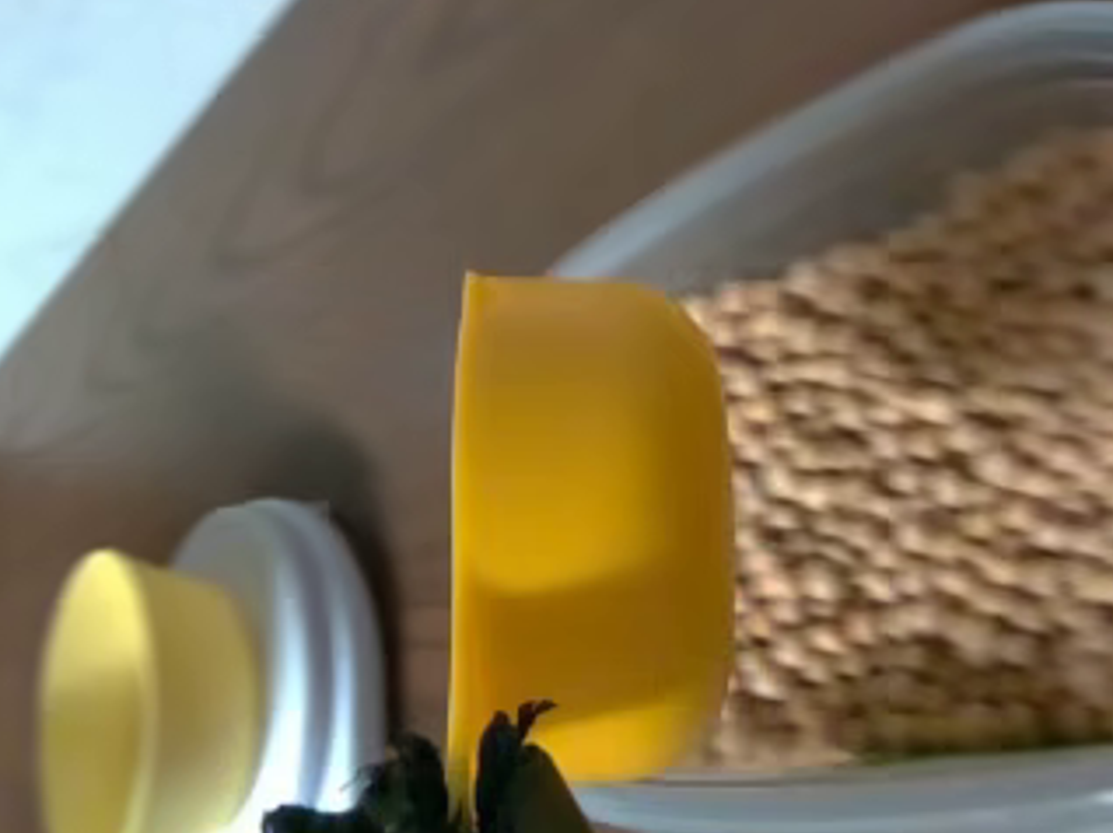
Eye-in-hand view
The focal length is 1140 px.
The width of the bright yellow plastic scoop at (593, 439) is 3.2 centimeters.
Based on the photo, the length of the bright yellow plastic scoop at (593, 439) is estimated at 5.8 centimeters.
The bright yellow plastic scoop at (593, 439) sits 13.0 centimeters from the camera.
